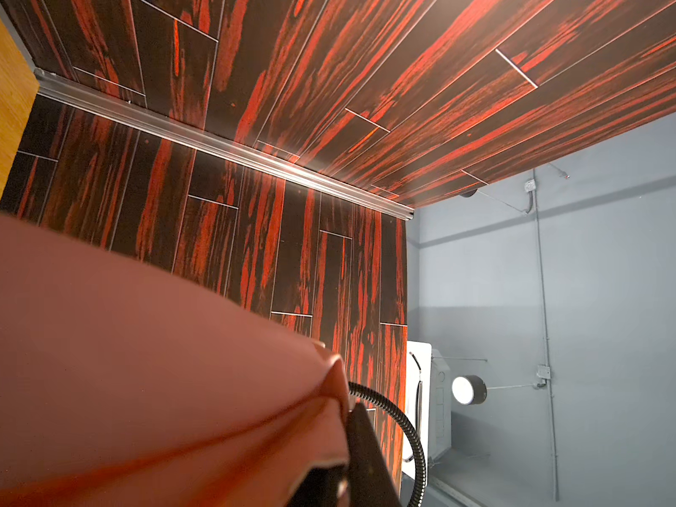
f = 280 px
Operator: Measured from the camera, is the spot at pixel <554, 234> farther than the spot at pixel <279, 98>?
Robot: yes
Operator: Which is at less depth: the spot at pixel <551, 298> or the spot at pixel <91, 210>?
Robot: the spot at pixel <91, 210>
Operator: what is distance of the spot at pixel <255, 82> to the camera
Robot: 19.9 inches
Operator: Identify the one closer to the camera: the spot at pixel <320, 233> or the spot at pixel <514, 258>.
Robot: the spot at pixel <320, 233>
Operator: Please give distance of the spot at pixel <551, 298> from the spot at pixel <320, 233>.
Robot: 94.4 inches
